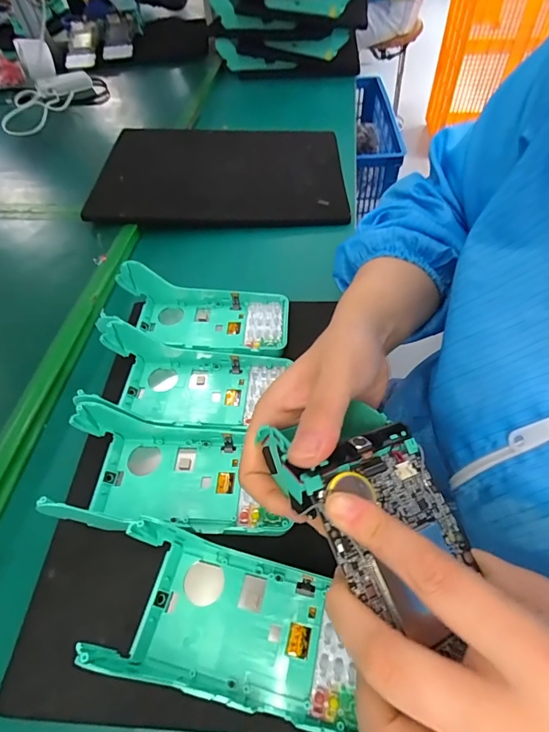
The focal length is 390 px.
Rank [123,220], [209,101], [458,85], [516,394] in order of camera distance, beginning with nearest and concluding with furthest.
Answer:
[516,394] → [123,220] → [209,101] → [458,85]

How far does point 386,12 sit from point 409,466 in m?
2.11

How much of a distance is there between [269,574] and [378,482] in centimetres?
12.2

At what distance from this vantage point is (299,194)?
0.54 m

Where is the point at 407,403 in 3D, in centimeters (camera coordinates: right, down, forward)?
(13.7, 3.8, 40.6)

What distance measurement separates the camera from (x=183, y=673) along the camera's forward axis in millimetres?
235

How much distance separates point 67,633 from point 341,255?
0.36 meters

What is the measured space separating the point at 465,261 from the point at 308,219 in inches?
11.99

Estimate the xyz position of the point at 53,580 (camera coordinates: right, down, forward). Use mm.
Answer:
(-155, 151, 276)

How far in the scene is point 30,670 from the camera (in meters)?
0.25

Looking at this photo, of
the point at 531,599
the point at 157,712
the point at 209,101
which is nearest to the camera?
the point at 531,599

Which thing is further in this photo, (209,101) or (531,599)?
(209,101)

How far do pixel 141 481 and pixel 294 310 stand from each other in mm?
225

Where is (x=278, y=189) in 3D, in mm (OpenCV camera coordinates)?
(6, -245, 547)

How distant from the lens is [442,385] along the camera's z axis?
0.808ft

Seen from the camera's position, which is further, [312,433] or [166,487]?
[166,487]

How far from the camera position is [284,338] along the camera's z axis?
377 mm

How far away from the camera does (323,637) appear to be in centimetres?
24.3

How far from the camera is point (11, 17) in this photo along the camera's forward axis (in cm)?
108.4

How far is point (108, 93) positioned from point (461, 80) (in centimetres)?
157.5

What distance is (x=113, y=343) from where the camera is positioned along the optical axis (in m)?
0.35

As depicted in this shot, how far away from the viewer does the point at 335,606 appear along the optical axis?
0.527 ft
